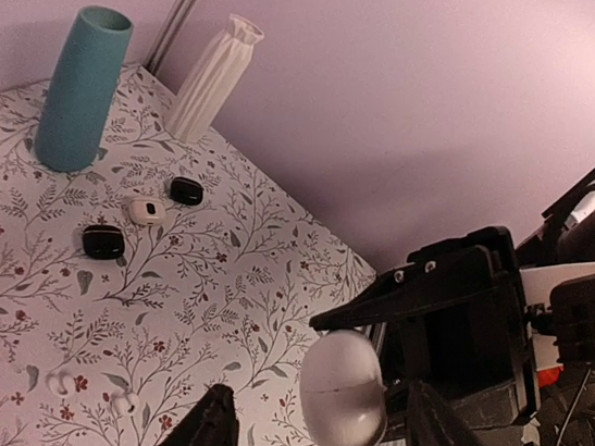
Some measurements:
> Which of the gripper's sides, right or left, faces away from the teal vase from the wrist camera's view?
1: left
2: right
2
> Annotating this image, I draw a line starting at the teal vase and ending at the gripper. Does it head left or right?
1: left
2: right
2
